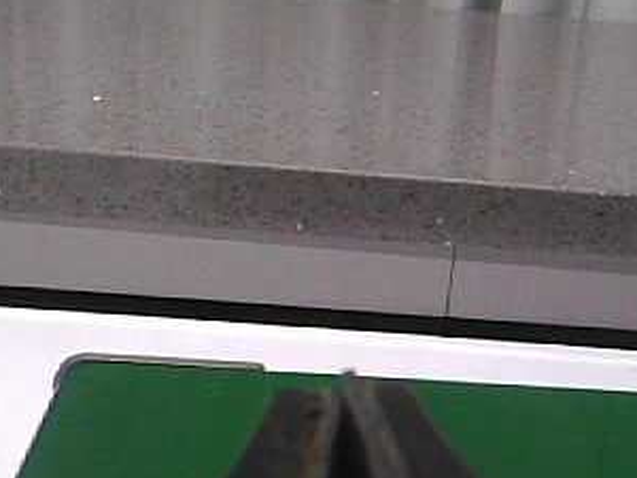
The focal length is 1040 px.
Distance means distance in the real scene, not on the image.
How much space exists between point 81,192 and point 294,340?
0.144 meters

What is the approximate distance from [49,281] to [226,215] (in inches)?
4.47

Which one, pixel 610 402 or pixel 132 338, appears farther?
pixel 132 338

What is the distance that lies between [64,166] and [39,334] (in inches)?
3.65

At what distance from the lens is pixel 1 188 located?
577 mm

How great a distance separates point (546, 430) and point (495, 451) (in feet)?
0.088

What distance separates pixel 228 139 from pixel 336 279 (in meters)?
0.104

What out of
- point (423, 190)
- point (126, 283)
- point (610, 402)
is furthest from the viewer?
point (126, 283)

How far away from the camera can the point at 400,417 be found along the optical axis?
10.7cm

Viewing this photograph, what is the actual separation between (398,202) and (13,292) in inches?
9.14

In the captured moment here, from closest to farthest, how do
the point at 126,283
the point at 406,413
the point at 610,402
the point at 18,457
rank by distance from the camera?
the point at 406,413, the point at 610,402, the point at 18,457, the point at 126,283

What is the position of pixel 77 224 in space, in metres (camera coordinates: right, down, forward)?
(-0.135, -0.008, 0.588)

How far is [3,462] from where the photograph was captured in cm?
46.0

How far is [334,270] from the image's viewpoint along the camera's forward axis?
1.969ft

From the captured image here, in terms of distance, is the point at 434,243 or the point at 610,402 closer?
the point at 610,402

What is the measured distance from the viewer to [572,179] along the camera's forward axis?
0.586 metres

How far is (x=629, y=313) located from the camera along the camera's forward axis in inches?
24.01

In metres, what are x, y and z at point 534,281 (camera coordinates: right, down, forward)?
(0.125, 0.025, 0.602)

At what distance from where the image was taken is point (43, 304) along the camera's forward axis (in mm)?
609

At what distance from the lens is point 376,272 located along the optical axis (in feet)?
1.970

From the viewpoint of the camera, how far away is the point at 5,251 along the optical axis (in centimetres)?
59.9

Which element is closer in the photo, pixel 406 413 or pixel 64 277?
pixel 406 413

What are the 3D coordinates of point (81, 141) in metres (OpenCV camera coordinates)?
(-0.132, -0.055, 0.583)
